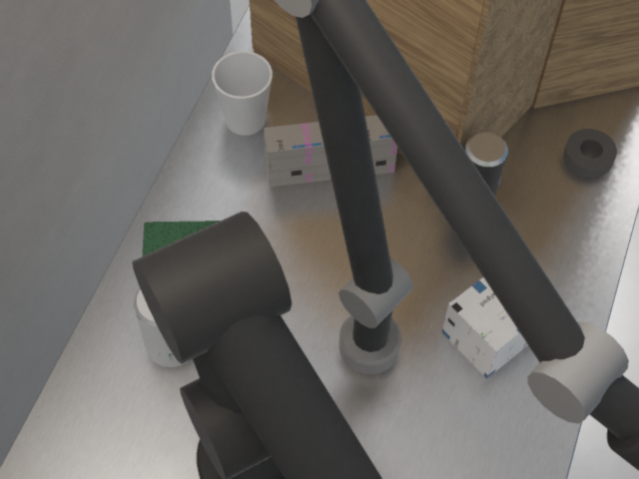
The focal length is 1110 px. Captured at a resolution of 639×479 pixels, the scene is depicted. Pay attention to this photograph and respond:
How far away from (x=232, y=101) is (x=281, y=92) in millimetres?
138

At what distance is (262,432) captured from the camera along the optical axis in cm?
106.3

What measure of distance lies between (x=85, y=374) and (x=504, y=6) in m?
0.669

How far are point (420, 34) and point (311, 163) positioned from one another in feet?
0.821

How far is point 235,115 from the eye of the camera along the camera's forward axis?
1510 millimetres

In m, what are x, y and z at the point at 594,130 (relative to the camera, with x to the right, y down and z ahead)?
(0.384, -0.153, 1.547)

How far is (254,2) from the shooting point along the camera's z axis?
153.9 cm

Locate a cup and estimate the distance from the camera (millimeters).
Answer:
[243, 82], 1549 millimeters

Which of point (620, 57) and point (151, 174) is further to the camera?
point (151, 174)

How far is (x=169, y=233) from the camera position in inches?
56.25

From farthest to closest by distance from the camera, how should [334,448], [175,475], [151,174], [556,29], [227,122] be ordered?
[151,174], [227,122], [556,29], [175,475], [334,448]

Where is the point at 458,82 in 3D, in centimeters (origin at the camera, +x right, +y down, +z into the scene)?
(16.8, -18.9, 133.4)

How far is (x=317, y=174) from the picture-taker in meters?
1.503

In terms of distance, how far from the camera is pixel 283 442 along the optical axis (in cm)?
105.5

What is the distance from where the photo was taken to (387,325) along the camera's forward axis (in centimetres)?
130.7

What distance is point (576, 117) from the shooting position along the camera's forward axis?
158.2 centimetres

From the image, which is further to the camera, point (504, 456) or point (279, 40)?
point (279, 40)

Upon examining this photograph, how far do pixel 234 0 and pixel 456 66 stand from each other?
1.323 m
